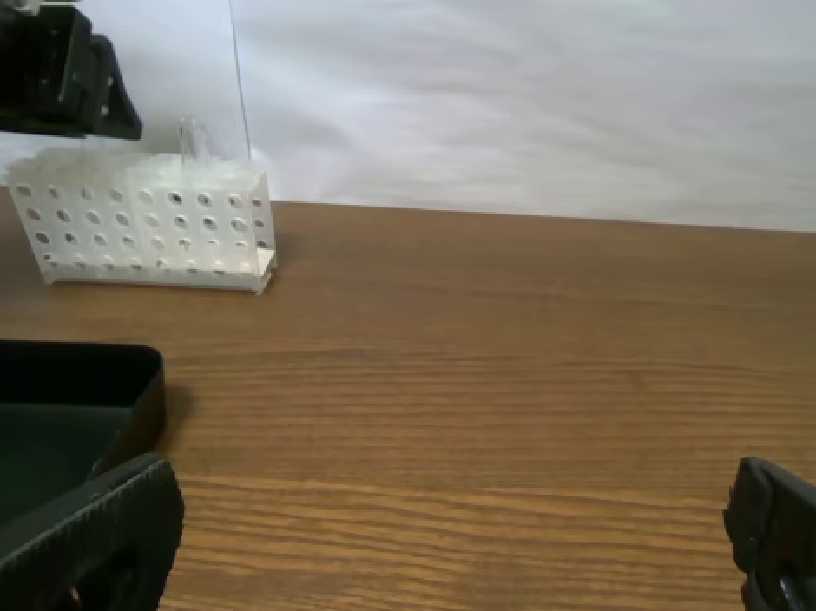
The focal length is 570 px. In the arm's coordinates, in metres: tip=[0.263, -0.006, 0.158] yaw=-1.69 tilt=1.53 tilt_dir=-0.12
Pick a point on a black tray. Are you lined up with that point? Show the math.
Black tray: pixel (25, 413)
Spot straight below the gripper: below the image
Gap right in the image ≈ -0.248 m
Gap up in the image ≈ 0.183 m
Image right, in the arm's axes = (cos(yaw), sin(yaw)) = (cos(-1.69), sin(-1.69)) = (-0.119, -0.993)
Image up, in the arm's axes = (-sin(yaw), cos(yaw)) = (0.993, -0.119)
Move = gap right × image right + gap up × image up = -0.248 × (-0.119, -0.993) + 0.183 × (0.993, -0.119) = (0.211, 0.224) m
Target = tip + move = (0.263, -0.006) + (0.211, 0.224) = (0.474, 0.218) m
Length of the move = √(0.211² + 0.224²) = 0.308 m
Lined up (within 0.02 m)? 0.308 ≥ 0.02, so no
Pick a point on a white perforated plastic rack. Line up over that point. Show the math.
White perforated plastic rack: pixel (136, 217)
Spot straight below the gripper: below the image
Gap right in the image ≈ -0.244 m
Gap up in the image ≈ 0.335 m
Image right, in the arm's axes = (cos(yaw), sin(yaw)) = (cos(-1.69), sin(-1.69)) = (-0.119, -0.993)
Image up, in the arm's axes = (-sin(yaw), cos(yaw)) = (0.993, -0.119)
Move = gap right × image right + gap up × image up = -0.244 × (-0.119, -0.993) + 0.335 × (0.993, -0.119) = (0.362, 0.202) m
Target = tip + move = (0.263, -0.006) + (0.362, 0.202) = (0.625, 0.196) m
Length of the move = √(0.362² + 0.202²) = 0.415 m
Lined up already (within 0.02 m)? 0.415 ≥ 0.02, so no
